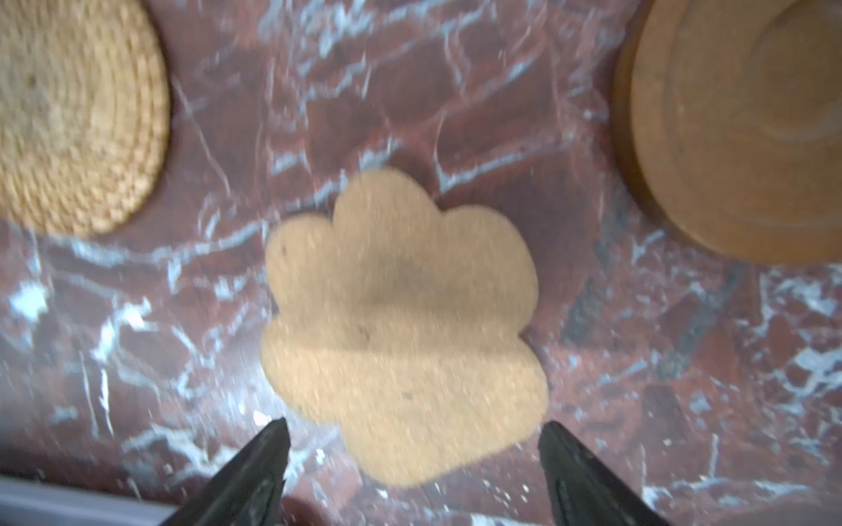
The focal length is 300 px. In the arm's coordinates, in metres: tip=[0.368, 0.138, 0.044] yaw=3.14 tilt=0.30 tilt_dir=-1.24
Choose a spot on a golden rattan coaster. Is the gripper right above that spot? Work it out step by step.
Golden rattan coaster: at (83, 70)
Going straight down, the gripper lands at: (414, 373)
Error right in the picture ≈ -0.123 m
Error up in the picture ≈ 0.115 m
Picture right, in the arm's axes = (cos(yaw), sin(yaw)) = (cos(3.14), sin(3.14)) = (-1.000, 0.002)
Picture up, in the arm's axes = (-sin(yaw), cos(yaw)) = (-0.002, -1.000)
Move = error right × picture right + error up × picture up = -0.123 × (-1.000, 0.002) + 0.115 × (-0.002, -1.000) = (0.123, -0.115) m
Goal = tip + move = (0.368, 0.138) + (0.123, -0.115) = (0.491, 0.023) m
Length of the move = √(0.123² + (-0.115)²) = 0.168 m
Lined up (within 0.02 m)? 0.168 ≥ 0.02, so no
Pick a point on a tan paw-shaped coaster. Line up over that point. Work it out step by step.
Tan paw-shaped coaster: at (404, 287)
Going straight down, the gripper lands at: (414, 373)
Error right in the picture ≈ -0.004 m
Error up in the picture ≈ 0.036 m
Picture right, in the arm's axes = (cos(yaw), sin(yaw)) = (cos(3.14), sin(3.14)) = (-1.000, 0.002)
Picture up, in the arm's axes = (-sin(yaw), cos(yaw)) = (-0.002, -1.000)
Move = error right × picture right + error up × picture up = -0.004 × (-1.000, 0.002) + 0.036 × (-0.002, -1.000) = (0.004, -0.036) m
Goal = tip + move = (0.368, 0.138) + (0.004, -0.036) = (0.372, 0.102) m
Length of the move = √(0.004² + (-0.036)²) = 0.036 m
Lined up before the move (within 0.02 m)? 0.036 ≥ 0.02, so no
